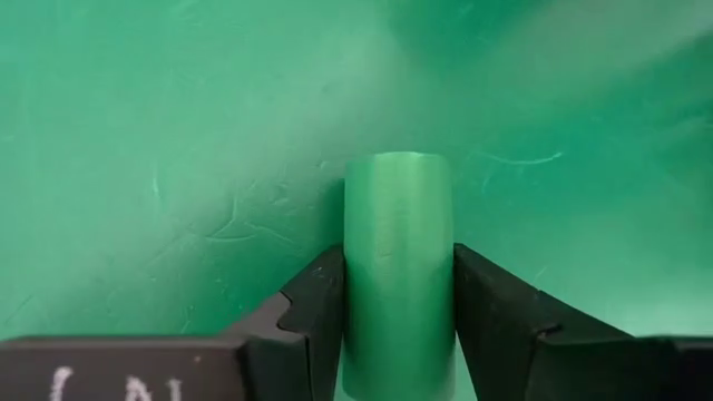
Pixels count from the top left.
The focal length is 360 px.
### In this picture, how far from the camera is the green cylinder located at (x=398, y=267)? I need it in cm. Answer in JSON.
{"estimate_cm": 8.7}

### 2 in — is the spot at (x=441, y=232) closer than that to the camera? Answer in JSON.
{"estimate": false}

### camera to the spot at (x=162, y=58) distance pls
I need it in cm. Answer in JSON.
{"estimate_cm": 9.9}

